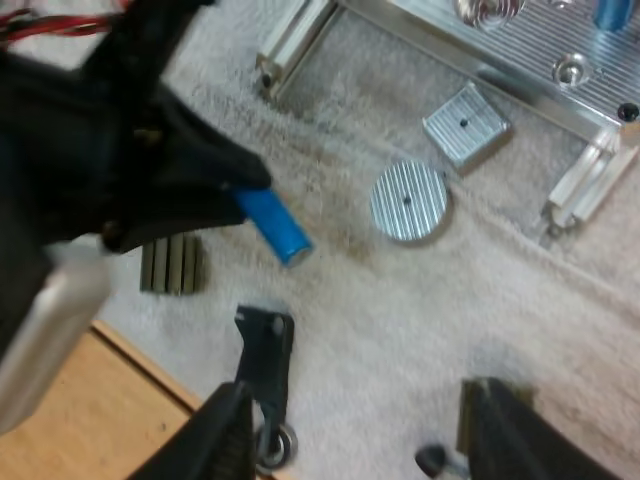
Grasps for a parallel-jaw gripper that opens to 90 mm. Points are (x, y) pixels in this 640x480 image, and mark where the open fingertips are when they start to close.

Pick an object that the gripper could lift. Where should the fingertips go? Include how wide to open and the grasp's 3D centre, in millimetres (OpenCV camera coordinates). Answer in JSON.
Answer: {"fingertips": [[354, 214], [477, 199]], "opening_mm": 81, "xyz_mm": [57, -28, 397]}

